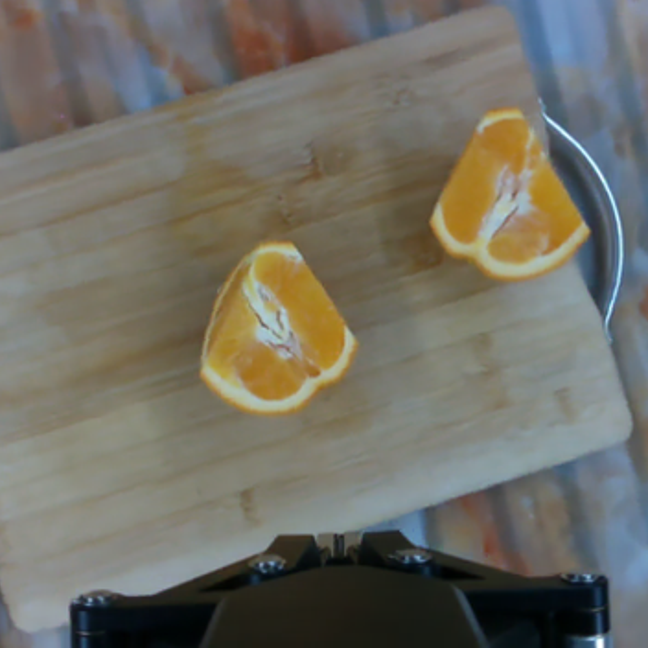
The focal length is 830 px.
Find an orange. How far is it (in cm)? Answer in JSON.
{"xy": [507, 221], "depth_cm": 39.6}
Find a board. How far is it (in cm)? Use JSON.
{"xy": [65, 245], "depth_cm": 41.8}
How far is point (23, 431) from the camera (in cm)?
42.1
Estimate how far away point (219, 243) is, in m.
0.42
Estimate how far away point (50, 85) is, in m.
0.43
